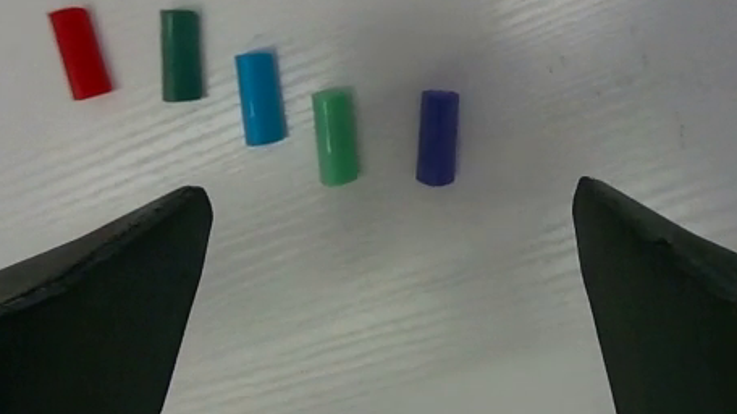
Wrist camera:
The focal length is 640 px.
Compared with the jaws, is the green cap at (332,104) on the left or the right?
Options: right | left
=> left
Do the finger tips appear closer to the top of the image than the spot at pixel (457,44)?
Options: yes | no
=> no
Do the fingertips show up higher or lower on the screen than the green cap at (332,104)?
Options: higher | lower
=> lower
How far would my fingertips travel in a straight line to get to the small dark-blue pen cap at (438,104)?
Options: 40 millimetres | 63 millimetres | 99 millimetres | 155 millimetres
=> 63 millimetres
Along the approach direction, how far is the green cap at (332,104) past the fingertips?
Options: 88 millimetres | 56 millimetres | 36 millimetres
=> 56 millimetres
